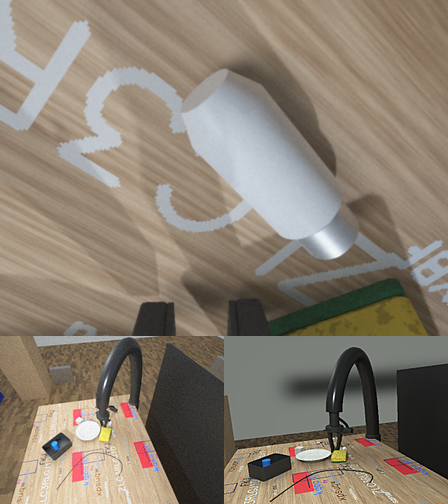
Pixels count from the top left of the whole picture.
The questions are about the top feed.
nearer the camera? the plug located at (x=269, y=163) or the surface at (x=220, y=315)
I'd say the plug located at (x=269, y=163).
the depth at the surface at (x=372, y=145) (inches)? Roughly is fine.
4 inches.
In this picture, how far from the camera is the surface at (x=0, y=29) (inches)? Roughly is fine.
The surface at (x=0, y=29) sits about 3 inches away.
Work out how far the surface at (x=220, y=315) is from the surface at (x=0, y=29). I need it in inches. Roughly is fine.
Around 4 inches.
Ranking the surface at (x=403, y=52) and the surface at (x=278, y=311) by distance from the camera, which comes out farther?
It's the surface at (x=278, y=311).
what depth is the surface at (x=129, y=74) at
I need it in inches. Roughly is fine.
I'd estimate 3 inches.
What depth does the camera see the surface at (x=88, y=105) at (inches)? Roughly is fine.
3 inches.
